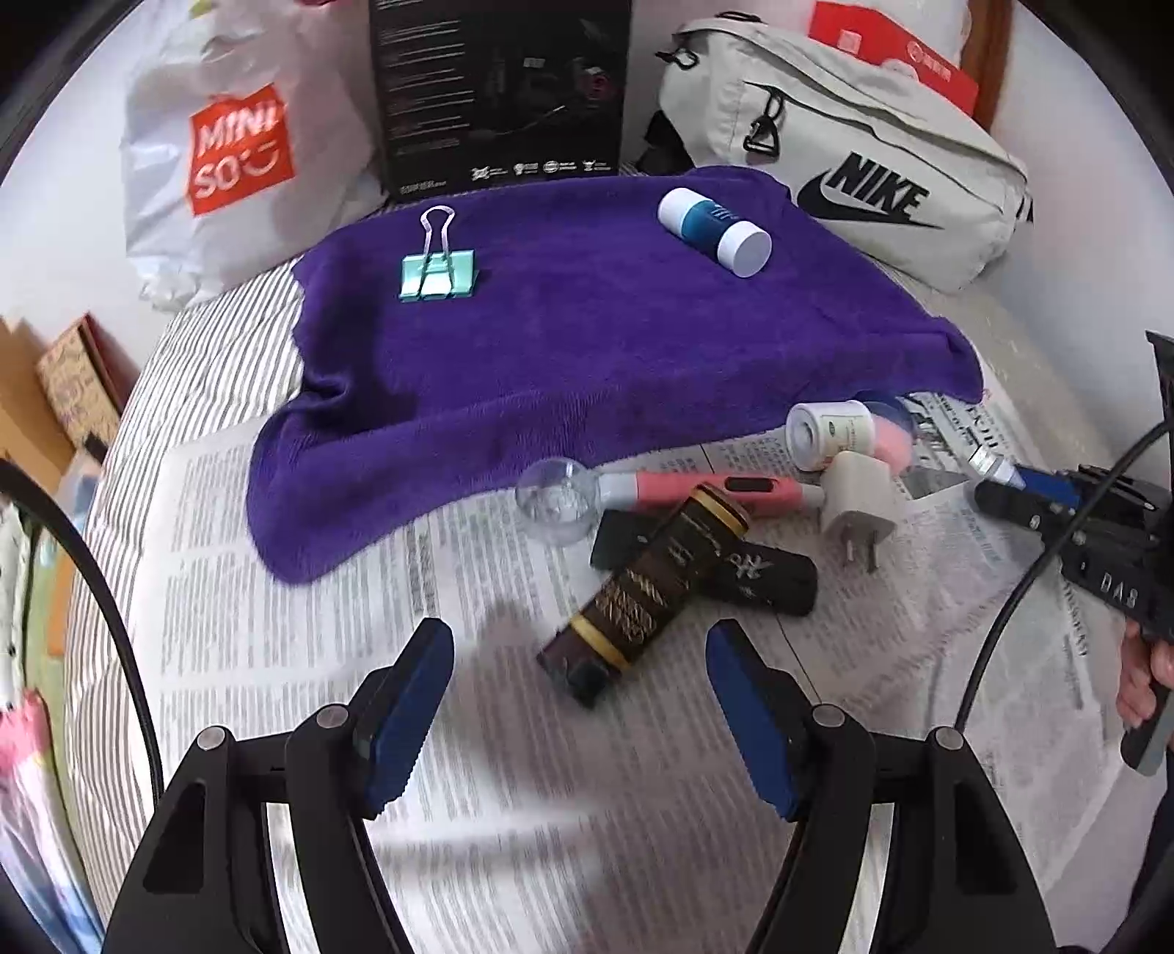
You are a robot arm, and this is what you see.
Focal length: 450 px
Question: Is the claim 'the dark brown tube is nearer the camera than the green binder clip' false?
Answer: no

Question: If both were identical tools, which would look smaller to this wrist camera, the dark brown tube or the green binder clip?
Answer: the green binder clip

